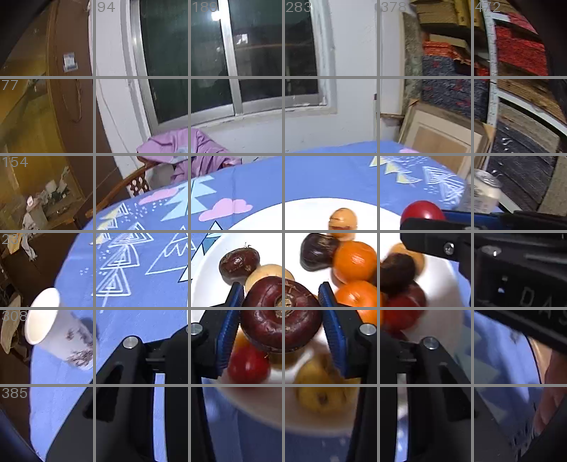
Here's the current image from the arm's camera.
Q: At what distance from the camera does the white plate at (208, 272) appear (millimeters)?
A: 205
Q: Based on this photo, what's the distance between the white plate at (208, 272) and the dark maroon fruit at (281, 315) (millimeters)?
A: 126
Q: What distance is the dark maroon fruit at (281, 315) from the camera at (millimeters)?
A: 101
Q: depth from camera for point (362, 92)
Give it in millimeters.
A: 1096
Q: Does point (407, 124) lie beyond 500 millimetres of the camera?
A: Yes
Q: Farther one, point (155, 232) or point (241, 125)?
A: point (241, 125)
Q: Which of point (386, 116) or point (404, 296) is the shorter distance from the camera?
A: point (404, 296)
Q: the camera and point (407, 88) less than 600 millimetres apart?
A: No
